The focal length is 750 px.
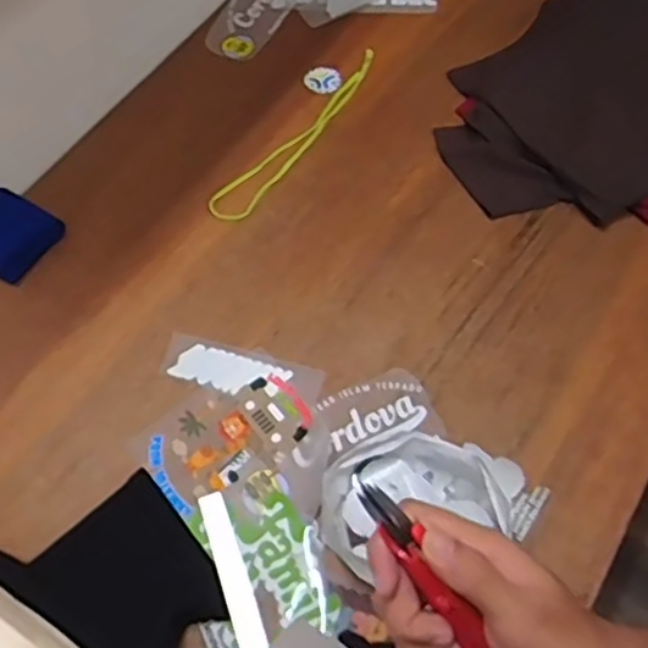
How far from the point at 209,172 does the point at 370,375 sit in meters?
0.405

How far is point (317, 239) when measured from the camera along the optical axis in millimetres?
1015

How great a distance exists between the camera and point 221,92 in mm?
1147

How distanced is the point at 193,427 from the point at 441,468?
0.957ft

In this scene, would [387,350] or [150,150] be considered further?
[150,150]

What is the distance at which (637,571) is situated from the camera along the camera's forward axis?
152.0cm

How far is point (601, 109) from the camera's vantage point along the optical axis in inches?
42.03

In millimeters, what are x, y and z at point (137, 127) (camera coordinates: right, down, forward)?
(-281, -296, 1131)

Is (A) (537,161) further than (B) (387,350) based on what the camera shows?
Yes

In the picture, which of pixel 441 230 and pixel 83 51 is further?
pixel 83 51

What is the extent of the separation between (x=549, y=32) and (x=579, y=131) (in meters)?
0.168

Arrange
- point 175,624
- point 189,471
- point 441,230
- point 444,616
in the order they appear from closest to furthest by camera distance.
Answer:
point 444,616, point 175,624, point 189,471, point 441,230

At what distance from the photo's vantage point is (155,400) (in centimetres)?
90.9

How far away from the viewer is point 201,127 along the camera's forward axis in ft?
3.653

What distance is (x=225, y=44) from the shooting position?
1199 millimetres

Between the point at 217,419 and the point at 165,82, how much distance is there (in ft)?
1.899

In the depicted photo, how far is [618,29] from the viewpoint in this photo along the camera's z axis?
3.554 ft

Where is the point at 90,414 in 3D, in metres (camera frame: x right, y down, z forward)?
(-0.276, 0.106, 0.903)

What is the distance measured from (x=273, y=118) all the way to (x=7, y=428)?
22.44 inches

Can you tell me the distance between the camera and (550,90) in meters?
1.094

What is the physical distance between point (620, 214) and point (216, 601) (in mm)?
692

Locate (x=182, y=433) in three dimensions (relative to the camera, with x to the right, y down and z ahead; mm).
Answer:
(-165, 128, 887)

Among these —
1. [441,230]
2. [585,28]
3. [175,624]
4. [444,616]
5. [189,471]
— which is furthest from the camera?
[585,28]
